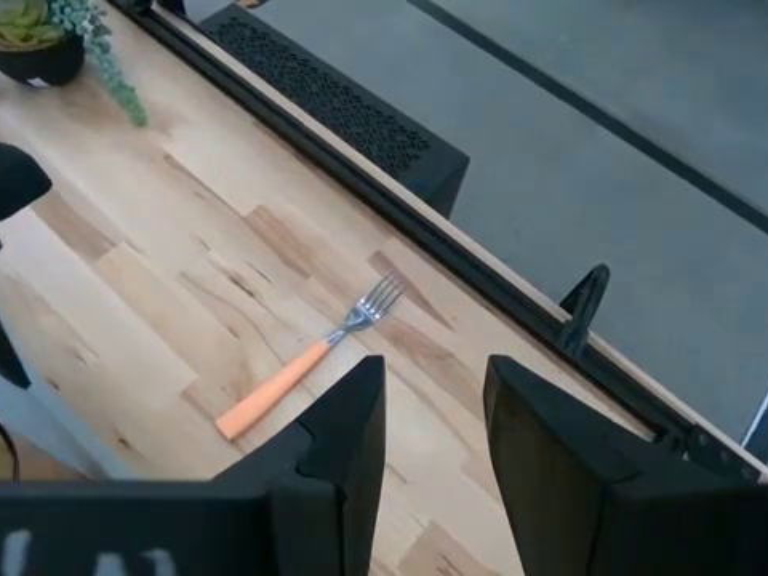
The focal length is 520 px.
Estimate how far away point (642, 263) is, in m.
1.588
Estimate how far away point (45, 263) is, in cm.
46.0
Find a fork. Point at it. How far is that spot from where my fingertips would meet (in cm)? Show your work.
Where the fingertips would meet: at (436, 379), depth ≈ 10.9 cm
Fork: at (309, 365), depth ≈ 43.9 cm
Forward = object depth - fingertip depth = 43.9 - 10.9 = 33.0 cm
Right of the fingertips ≈ -7.5 cm
Down from the fingertips ≈ 4.5 cm
Total distance = sqrt(forward^2 + right^2 + down^2) = sqrt(33.0^2 + (-7.5)^2 + 4.5^2) = 34.1 cm
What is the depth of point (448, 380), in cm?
45.2
